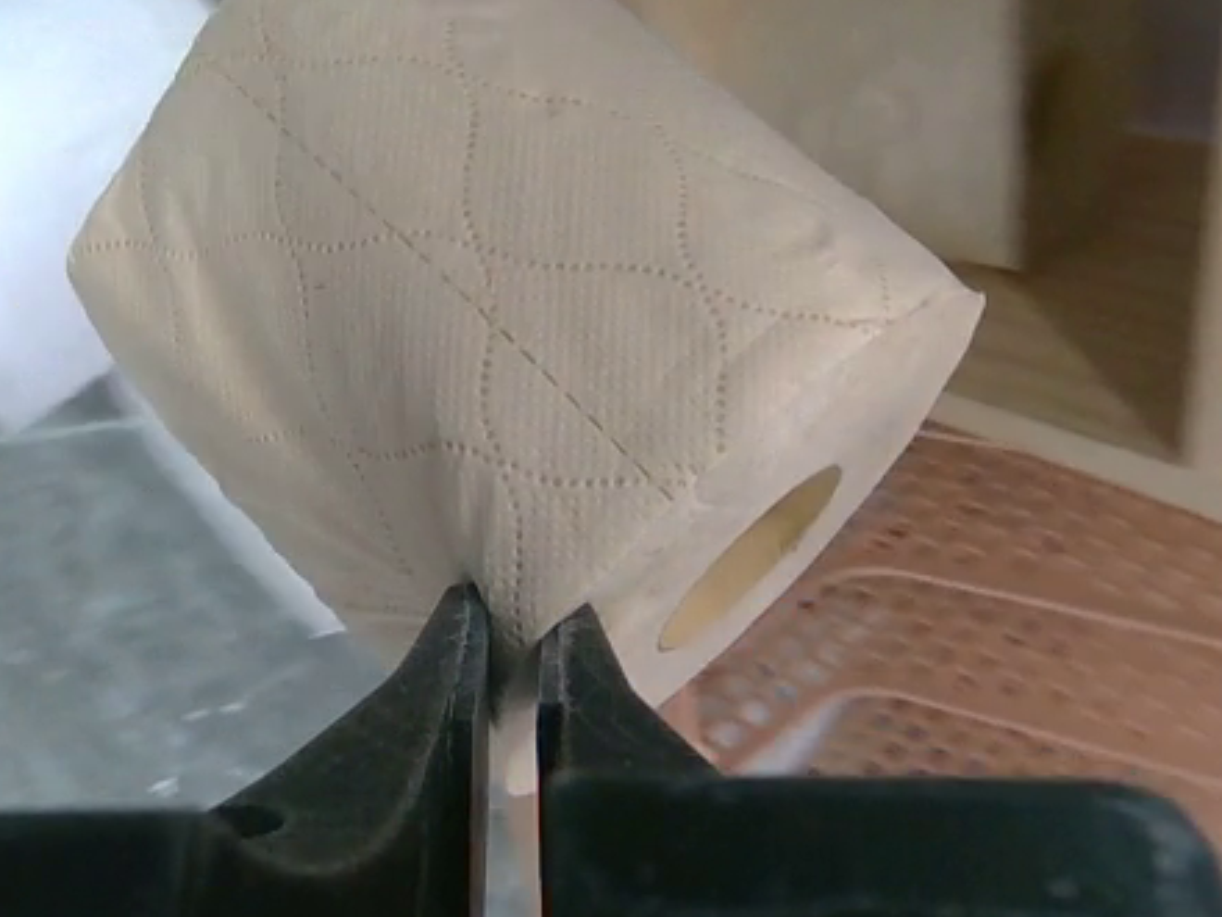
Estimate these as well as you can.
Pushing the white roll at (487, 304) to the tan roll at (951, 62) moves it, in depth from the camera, farther
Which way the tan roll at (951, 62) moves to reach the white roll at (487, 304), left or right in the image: left.
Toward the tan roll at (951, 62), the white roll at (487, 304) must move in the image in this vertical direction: up.
